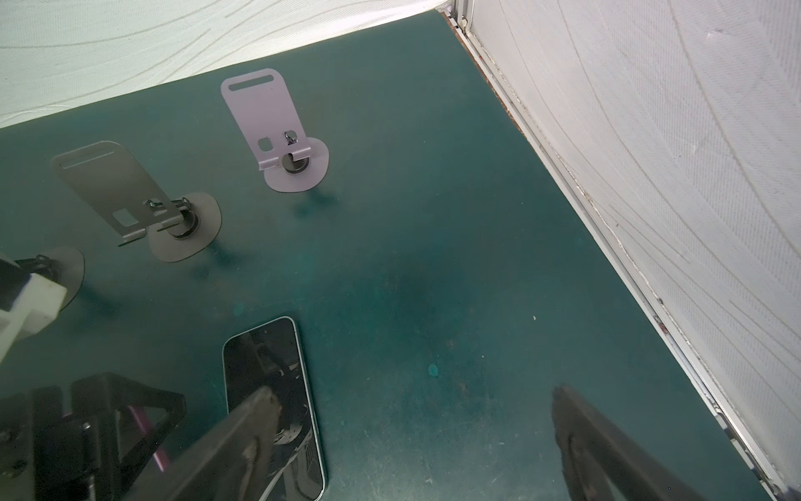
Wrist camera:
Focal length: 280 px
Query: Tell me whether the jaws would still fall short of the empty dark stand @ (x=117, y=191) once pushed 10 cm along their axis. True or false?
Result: true
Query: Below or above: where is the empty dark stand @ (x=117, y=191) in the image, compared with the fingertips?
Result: above
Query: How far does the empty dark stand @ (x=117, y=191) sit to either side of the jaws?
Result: left: 0.271 m
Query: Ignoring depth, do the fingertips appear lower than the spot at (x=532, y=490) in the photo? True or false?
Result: false
